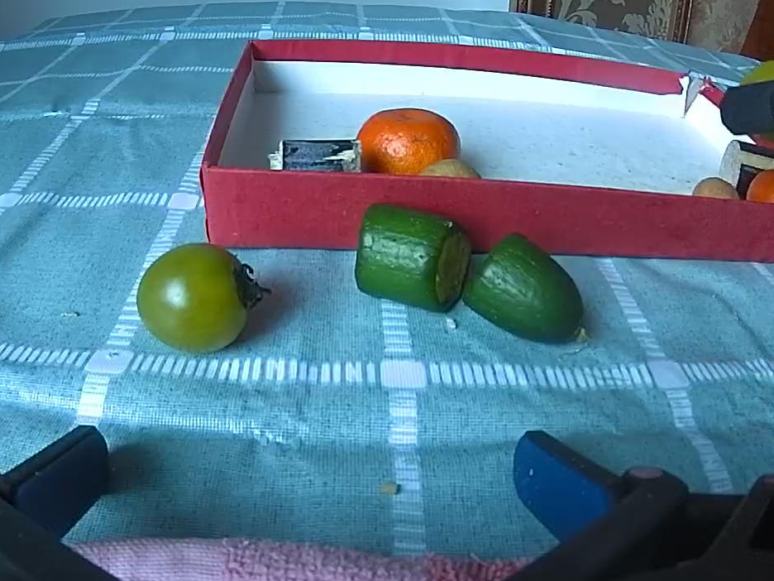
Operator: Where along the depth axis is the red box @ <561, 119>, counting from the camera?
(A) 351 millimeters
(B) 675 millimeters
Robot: A
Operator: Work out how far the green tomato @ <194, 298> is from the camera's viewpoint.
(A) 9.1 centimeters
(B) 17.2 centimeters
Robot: B
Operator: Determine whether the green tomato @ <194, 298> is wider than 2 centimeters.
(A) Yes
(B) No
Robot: A
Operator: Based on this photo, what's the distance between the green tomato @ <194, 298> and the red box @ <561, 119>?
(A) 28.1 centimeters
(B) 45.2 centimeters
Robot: A
